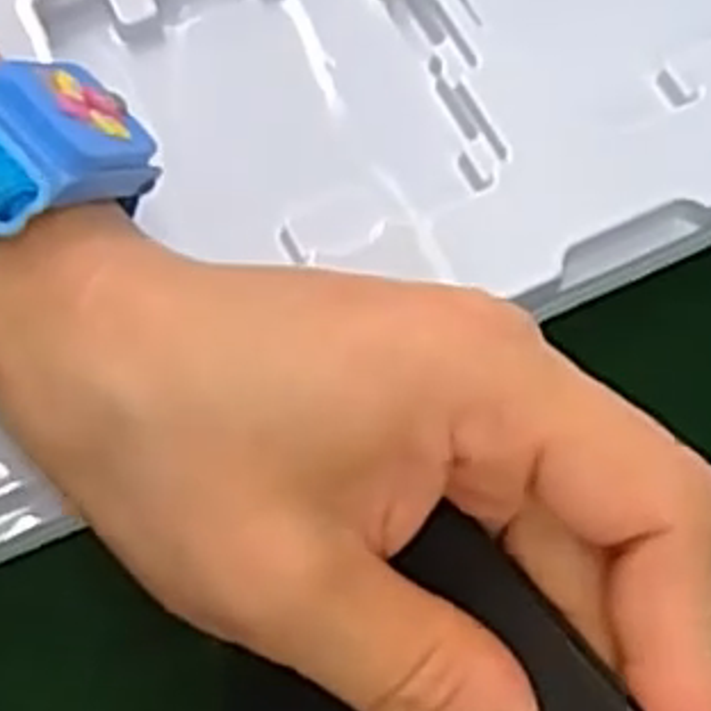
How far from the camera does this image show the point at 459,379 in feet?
0.653

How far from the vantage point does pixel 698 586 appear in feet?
0.651

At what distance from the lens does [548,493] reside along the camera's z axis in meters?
0.204

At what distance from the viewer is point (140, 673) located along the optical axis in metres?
0.264

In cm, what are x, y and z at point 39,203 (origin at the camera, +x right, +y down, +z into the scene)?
(-5.3, -2.5, 21.8)

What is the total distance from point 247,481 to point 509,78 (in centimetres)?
15.0

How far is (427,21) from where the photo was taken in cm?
31.7

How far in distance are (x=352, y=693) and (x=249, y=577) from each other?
0.026 metres

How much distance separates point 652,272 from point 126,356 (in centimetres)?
14.4

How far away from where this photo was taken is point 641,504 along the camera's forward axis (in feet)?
0.646

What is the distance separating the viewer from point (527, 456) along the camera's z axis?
0.201 meters

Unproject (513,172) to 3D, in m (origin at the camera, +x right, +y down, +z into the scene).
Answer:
(0.036, -0.042, 0.300)

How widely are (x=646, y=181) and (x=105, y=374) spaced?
0.144 metres

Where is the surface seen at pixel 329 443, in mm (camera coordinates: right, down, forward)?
(-4, 13, 200)

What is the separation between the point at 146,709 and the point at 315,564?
3.17 inches

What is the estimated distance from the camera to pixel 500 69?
0.312 m

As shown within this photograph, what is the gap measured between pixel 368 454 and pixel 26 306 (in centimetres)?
6.3

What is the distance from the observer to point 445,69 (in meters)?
0.315
